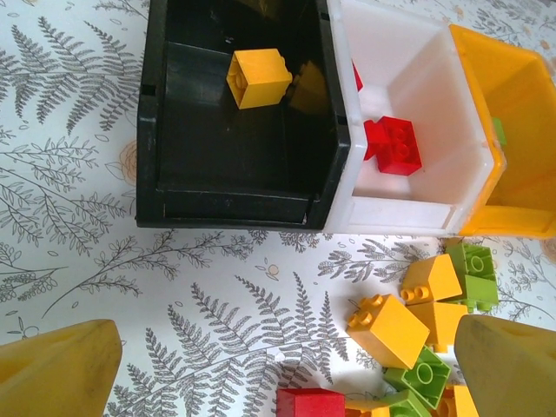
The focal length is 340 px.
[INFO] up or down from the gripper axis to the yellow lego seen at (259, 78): Up.
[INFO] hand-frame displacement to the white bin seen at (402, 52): Right: 4.3in, up: 2.6in, forward: 10.7in.
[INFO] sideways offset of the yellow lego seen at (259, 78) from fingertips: Left: 0.8in.
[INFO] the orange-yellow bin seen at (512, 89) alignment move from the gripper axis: Right: 9.5in, up: 1.3in.
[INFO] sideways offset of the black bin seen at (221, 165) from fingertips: Left: 1.9in.
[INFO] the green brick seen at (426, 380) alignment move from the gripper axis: Right: 3.8in, down: 5.2in.
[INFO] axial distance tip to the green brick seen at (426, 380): 3.4in.
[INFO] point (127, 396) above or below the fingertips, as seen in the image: Below.
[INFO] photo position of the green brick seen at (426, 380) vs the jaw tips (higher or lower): Lower.
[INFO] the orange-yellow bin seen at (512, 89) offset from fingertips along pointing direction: 11.9in.
